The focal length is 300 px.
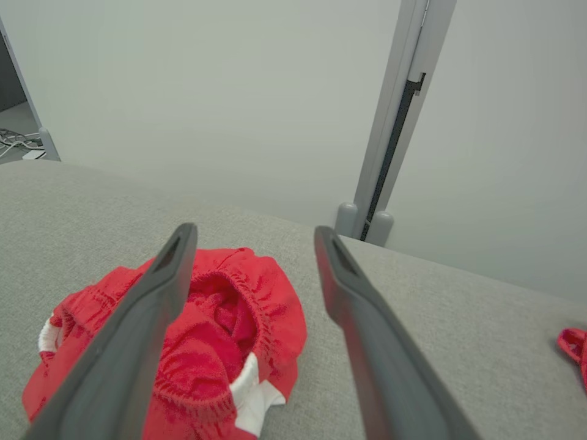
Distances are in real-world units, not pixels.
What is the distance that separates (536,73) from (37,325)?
653 mm

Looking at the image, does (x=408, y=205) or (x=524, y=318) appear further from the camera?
(x=408, y=205)

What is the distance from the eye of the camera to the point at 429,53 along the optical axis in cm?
46.3

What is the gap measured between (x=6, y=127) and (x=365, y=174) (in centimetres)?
201.9

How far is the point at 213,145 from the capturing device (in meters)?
0.684

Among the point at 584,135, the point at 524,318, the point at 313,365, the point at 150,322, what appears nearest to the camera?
the point at 150,322

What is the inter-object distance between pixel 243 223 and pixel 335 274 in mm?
300

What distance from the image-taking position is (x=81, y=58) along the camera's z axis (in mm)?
673

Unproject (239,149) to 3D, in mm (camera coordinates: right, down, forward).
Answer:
(-124, -161, 665)

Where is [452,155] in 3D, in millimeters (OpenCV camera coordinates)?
(265, -110, 533)

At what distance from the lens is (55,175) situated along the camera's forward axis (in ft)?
1.436

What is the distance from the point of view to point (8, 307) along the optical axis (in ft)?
0.759

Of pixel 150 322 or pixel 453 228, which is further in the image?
pixel 453 228

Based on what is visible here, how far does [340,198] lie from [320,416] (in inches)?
19.20

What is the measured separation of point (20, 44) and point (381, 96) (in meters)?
0.960

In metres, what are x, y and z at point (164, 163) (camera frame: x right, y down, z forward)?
(-0.348, -0.154, 0.772)

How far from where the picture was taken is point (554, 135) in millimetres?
470

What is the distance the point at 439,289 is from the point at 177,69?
0.624 m

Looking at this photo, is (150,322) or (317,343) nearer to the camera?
(150,322)

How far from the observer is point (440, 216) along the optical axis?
60.1cm

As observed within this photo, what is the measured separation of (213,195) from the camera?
770 mm

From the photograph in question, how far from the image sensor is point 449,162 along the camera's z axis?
54.1 cm

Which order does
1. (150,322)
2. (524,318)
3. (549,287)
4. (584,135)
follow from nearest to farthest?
(150,322) → (524,318) → (584,135) → (549,287)
